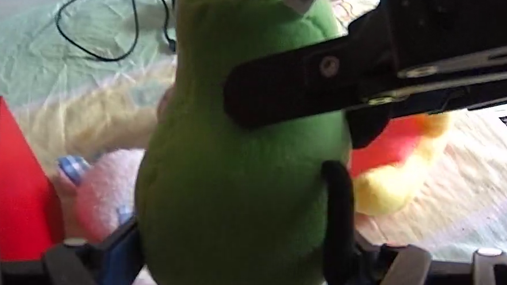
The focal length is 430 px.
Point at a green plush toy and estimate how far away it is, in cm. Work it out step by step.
Pixel: (231, 203)
Endpoints: (160, 120), (347, 158)
Size in the image = √((347 − 160)² + (158 − 120)²) = 191 px
Actual size ≈ 5.6 cm
Depth = focal length × actual size / size in the image = 430 × 5.6 / 191 = 12.6 cm
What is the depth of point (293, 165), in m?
0.116
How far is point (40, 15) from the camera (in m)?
0.614
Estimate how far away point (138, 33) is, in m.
0.527
